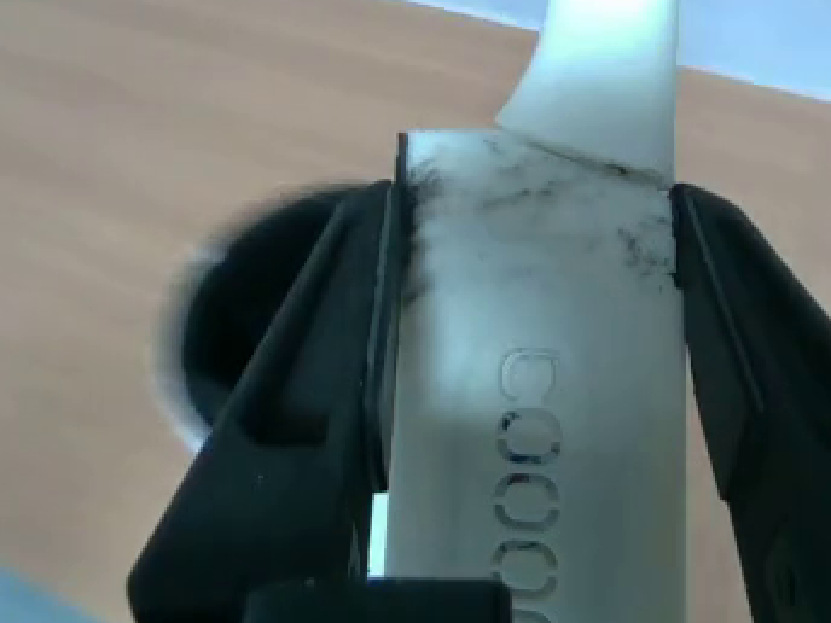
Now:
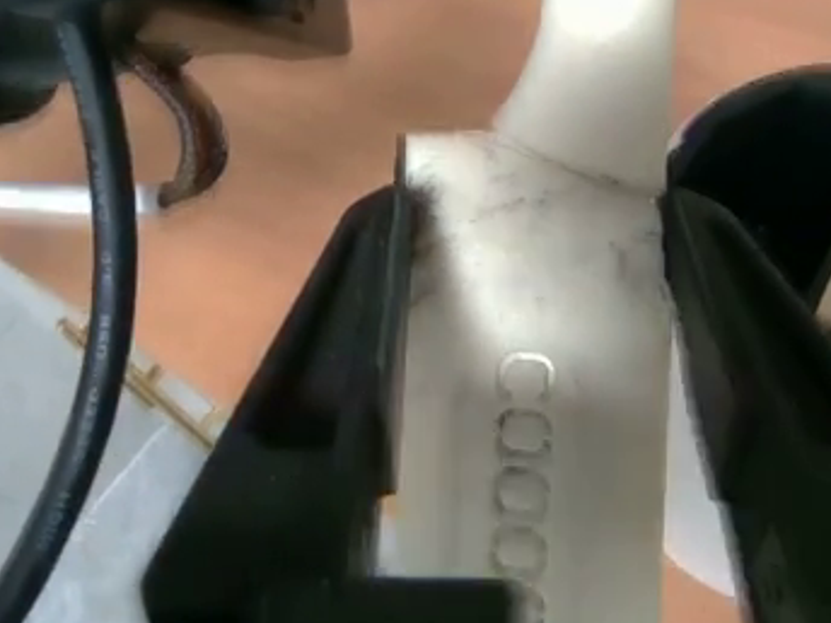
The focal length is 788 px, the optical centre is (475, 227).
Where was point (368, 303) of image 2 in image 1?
on the gripper
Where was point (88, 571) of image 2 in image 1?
out of view
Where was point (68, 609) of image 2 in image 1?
out of view
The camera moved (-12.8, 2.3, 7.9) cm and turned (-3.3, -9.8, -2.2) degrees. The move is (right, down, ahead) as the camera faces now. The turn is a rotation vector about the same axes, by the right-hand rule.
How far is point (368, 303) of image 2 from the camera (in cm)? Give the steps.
Match in image 1: it moves with the camera, so can't triangulate
Depth by eye ≈ 11.0 cm
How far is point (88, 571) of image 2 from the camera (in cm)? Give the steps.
Match in image 1: out of view, so can't triangulate
Depth by eye ≈ 124.2 cm
